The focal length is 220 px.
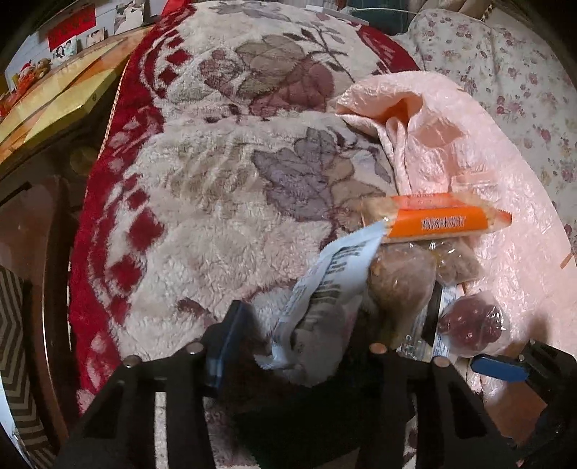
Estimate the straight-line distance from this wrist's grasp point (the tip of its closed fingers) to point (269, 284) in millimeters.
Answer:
17

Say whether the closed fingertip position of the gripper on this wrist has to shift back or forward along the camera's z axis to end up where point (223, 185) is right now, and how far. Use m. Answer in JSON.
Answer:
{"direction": "forward", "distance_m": 0.028}

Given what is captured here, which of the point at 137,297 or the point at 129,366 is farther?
the point at 137,297

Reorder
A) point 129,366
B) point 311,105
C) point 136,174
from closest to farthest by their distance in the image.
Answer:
point 129,366
point 136,174
point 311,105

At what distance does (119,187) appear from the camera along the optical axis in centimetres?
14.7

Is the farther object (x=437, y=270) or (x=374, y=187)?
(x=374, y=187)

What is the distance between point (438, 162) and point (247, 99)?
0.228 meters

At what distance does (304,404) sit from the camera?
0.104 m

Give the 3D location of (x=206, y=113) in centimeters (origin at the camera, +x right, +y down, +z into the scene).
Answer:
(-9.1, -15.6, 21.0)

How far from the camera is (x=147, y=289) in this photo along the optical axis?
0.393ft

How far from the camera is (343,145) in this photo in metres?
0.214

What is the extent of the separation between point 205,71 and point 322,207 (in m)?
0.219

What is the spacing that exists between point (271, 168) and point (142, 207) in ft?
0.353

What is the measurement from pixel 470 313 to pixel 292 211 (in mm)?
150

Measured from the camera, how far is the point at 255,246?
0.473ft

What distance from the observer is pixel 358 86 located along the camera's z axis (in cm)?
20.7

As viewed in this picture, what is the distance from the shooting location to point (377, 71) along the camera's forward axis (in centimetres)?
22.8

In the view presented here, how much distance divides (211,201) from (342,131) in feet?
0.618

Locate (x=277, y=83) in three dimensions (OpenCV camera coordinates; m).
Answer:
(-0.010, -0.206, 0.220)

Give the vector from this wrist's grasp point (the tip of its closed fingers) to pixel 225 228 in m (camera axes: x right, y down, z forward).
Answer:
(-0.040, -0.048, 0.014)

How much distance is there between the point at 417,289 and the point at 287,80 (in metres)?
0.270

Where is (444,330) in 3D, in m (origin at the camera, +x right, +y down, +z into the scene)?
(0.107, 0.055, 0.114)

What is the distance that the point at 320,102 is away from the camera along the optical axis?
0.816 feet

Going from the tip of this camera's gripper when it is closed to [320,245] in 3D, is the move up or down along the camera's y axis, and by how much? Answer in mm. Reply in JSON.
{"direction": "up", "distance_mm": 37}

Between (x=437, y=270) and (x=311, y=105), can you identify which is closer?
(x=437, y=270)

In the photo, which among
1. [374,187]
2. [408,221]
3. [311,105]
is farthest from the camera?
[311,105]

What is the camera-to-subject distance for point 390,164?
228 mm
